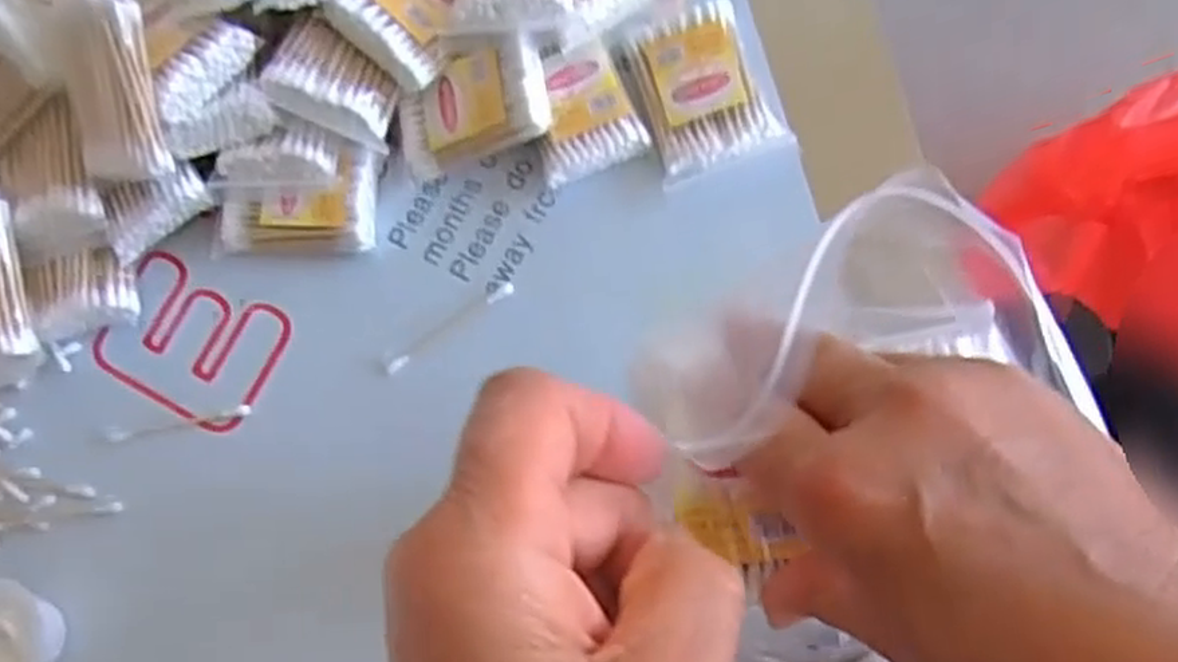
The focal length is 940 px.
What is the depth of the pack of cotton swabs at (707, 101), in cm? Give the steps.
Edge pixels: (678, 14), (734, 160)
Physical span ~ 7.6 cm
Apparent span = sqrt((734 - 678)**2 + (160 - 14)**2) = 156 px
Depth = focal length * physical span / apparent span = 940 * 7.6 / 156 = 45.8 cm
